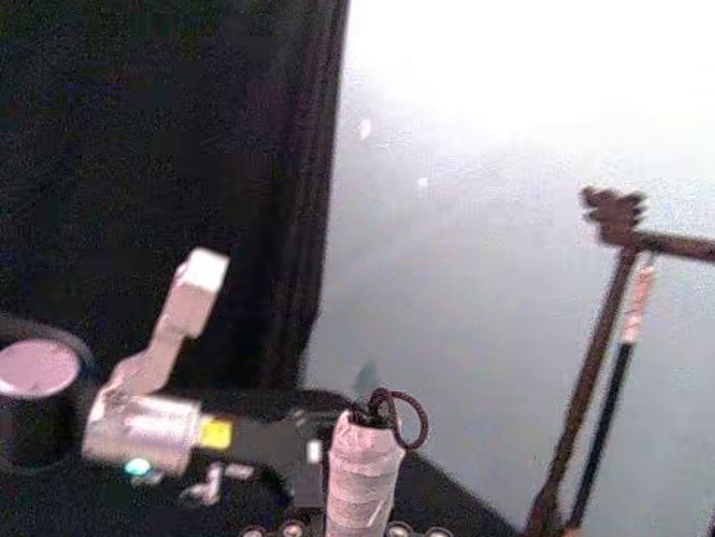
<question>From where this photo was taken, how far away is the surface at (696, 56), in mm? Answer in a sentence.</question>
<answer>The camera is separated from the surface at (696, 56) by 547 millimeters.</answer>
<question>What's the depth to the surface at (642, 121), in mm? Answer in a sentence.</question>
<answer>The camera is separated from the surface at (642, 121) by 585 millimeters.</answer>
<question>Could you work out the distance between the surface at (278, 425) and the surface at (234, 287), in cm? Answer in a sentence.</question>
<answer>The segment joining the surface at (278, 425) and the surface at (234, 287) has a length of 63 centimeters.</answer>
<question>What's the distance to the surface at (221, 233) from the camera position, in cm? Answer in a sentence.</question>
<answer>From where the picture was taken, the surface at (221, 233) is about 103 centimeters away.</answer>
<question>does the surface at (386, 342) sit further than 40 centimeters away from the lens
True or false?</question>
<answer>true</answer>
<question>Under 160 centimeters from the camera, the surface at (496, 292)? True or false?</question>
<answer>true</answer>
